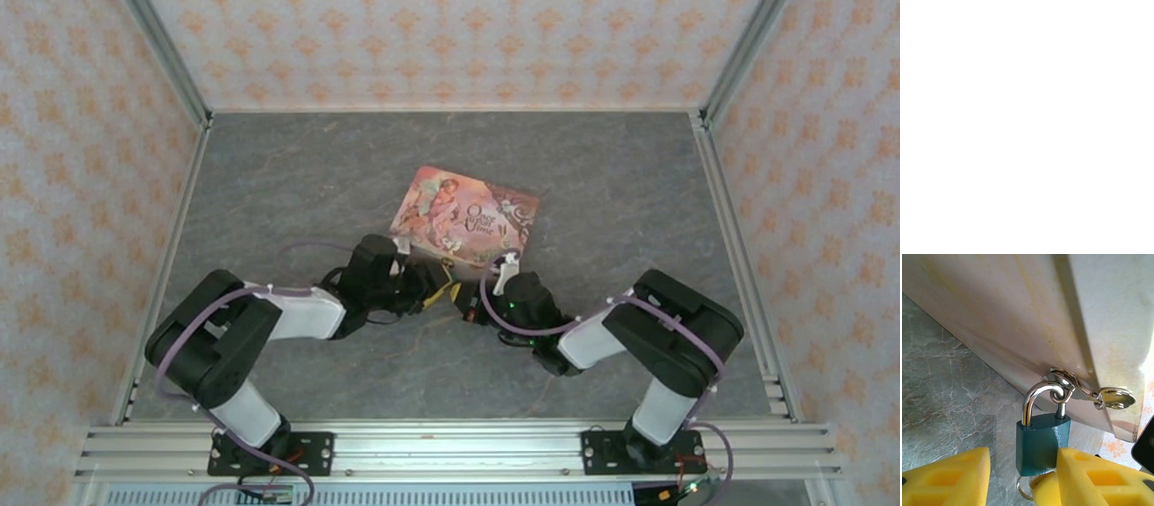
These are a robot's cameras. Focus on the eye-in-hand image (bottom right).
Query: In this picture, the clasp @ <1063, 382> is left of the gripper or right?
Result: Hmm, right.
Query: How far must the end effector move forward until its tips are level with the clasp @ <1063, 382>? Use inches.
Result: Approximately 0.4in.
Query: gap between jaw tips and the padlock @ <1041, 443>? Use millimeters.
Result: That's about 10mm.
